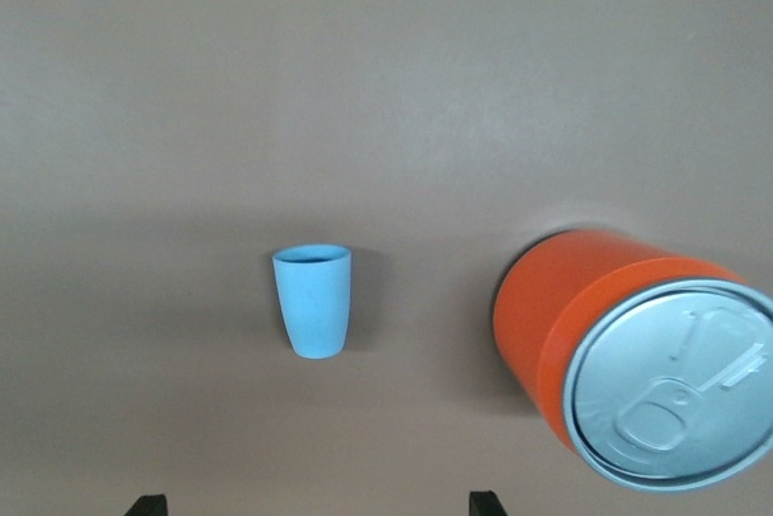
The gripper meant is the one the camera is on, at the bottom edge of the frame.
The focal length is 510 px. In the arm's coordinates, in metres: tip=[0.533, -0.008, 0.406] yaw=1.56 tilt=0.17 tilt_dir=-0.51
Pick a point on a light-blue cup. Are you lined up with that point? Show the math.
Light-blue cup: pixel (313, 271)
Where the gripper would land: (369, 272)
Gap right in the picture ~ -0.050 m
Gap up in the picture ~ 0.012 m
Picture right, in the arm's axes = (cos(yaw), sin(yaw)) = (cos(1.56), sin(1.56)) = (0.011, 1.000)
Picture up, in the arm's axes = (-sin(yaw), cos(yaw)) = (-1.000, 0.011)
Move = gap right * picture right + gap up * picture up = -0.050 * (0.011, 1.000) + 0.012 * (-1.000, 0.011) = (-0.013, -0.050) m
New position = tip + move = (0.533, -0.008) + (-0.013, -0.050) = (0.520, -0.058) m
Distance to move = sqrt((-0.013)**2 + (-0.050)**2) = 0.052 m
Lined up (within 0.02 m)? 0.052 >= 0.02, so no
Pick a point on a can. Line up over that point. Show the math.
Can: pixel (636, 344)
Where the gripper would land: (369, 272)
Gap right in the picture ~ 0.193 m
Gap up in the picture ~ -0.014 m
Picture right, in the arm's axes = (cos(yaw), sin(yaw)) = (cos(1.56), sin(1.56)) = (0.011, 1.000)
Picture up, in the arm's axes = (-sin(yaw), cos(yaw)) = (-1.000, 0.011)
Move = gap right * picture right + gap up * picture up = 0.193 * (0.011, 1.000) + (-0.014) * (-1.000, 0.011) = (0.016, 0.193) m
New position = tip + move = (0.533, -0.008) + (0.016, 0.193) = (0.549, 0.185) m
Distance to move = sqrt(0.016**2 + 0.193**2) = 0.194 m
Already lined up (within 0.02 m)? 0.194 >= 0.02, so no
